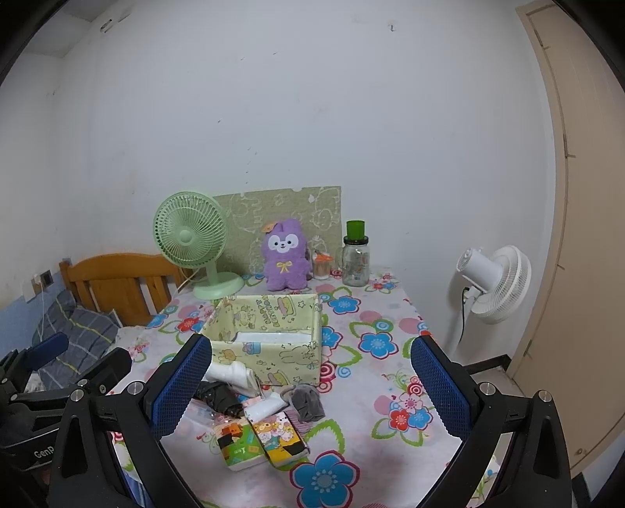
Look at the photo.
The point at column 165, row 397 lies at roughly 0.063 meters from the camera.
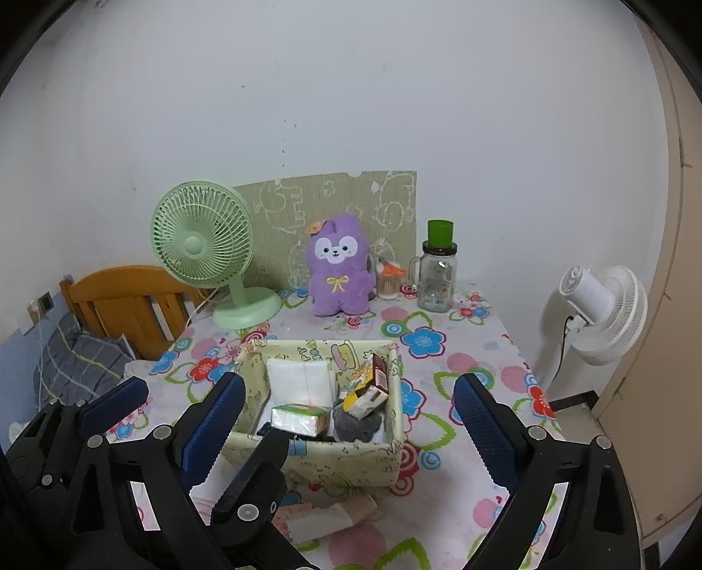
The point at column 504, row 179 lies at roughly 0.537 meters from the camera.
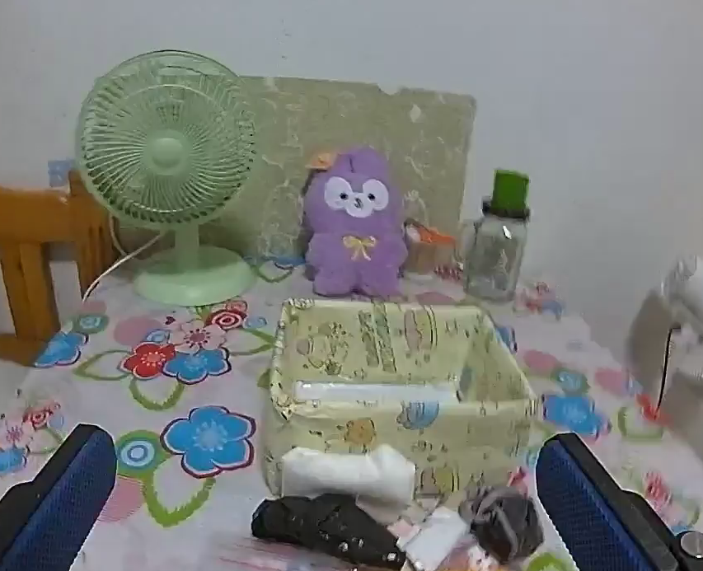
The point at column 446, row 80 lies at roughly 0.739 meters from the camera.
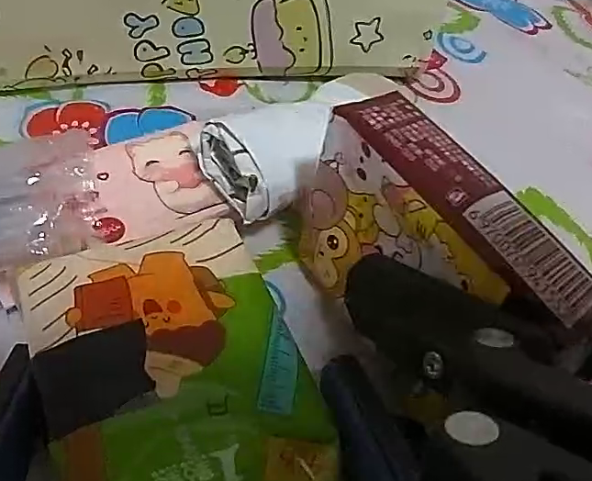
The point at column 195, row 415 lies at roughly 0.095 meters from the camera.
